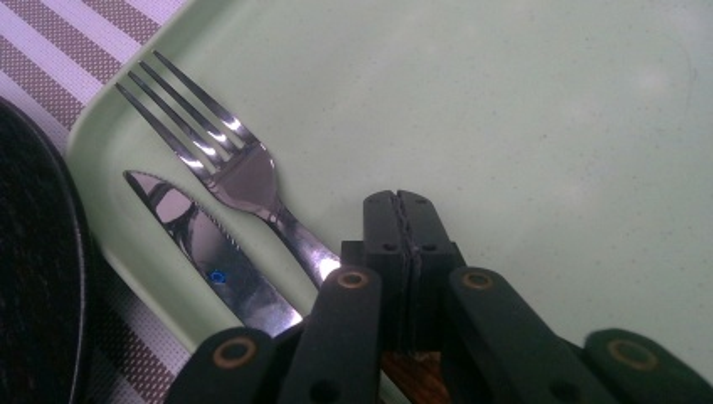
**How far is the steel knife at pixel x=202, y=244 from me, looking through this camera?**
12.0 cm

**How far is the spot at x=446, y=95 from me, looking through this camera?**
12.3 cm

**How far is the steel fork at pixel x=234, y=165 from me, looking through this camera?**
12.6 cm

